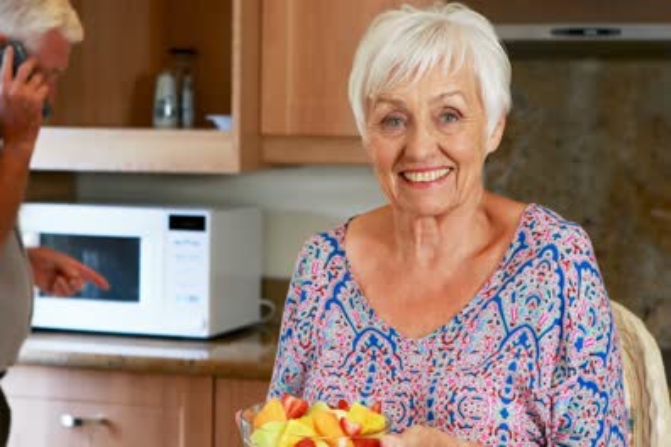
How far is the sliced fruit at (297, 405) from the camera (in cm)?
195.3
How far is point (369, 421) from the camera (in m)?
1.885
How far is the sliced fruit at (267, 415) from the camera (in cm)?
190.7
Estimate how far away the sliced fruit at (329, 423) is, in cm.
186.6
